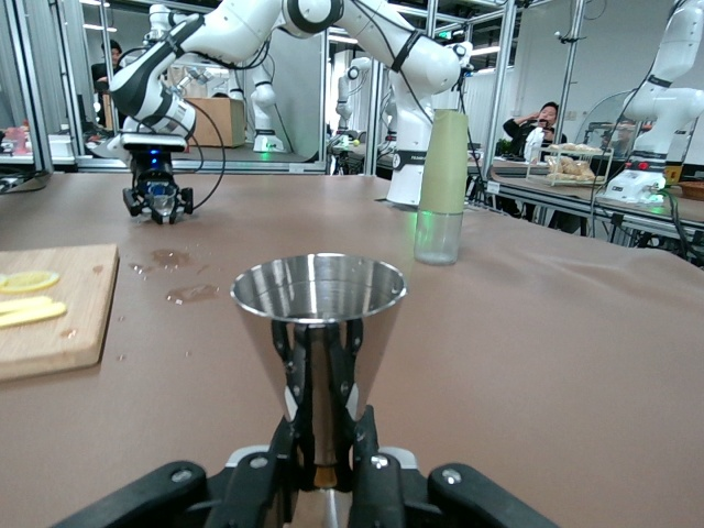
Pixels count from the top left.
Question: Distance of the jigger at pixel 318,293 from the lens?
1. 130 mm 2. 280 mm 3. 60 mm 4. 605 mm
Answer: 1

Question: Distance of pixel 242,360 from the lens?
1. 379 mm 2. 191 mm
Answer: 1

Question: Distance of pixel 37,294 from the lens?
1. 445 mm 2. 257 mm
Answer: 1

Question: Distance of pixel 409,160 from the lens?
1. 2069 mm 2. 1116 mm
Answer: 2

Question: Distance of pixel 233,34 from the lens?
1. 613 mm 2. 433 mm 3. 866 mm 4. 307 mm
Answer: 3

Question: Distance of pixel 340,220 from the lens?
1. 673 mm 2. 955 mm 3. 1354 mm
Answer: 2

